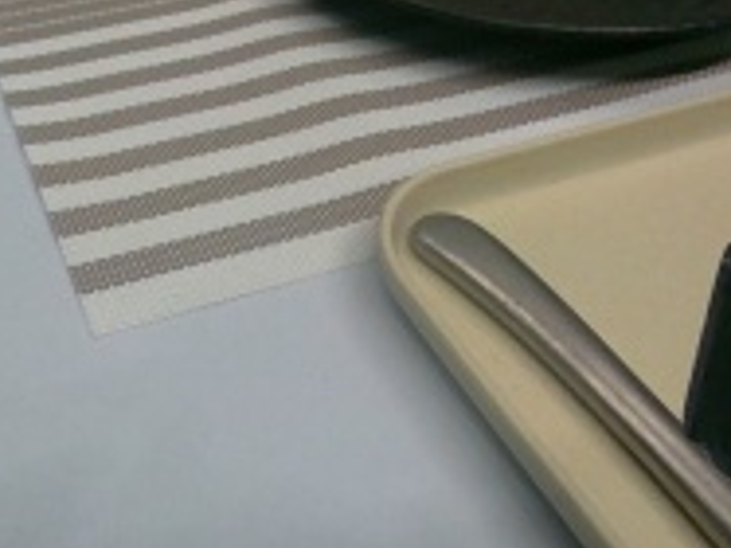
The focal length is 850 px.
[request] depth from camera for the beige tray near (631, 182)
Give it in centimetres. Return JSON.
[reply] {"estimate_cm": 25.2}
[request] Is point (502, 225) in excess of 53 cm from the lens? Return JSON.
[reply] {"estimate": false}
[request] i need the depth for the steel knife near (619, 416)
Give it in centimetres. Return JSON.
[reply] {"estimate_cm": 18.7}
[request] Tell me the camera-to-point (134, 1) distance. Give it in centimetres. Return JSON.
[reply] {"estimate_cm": 31.9}
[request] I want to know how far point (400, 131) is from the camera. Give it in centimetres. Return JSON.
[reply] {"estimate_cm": 26.6}
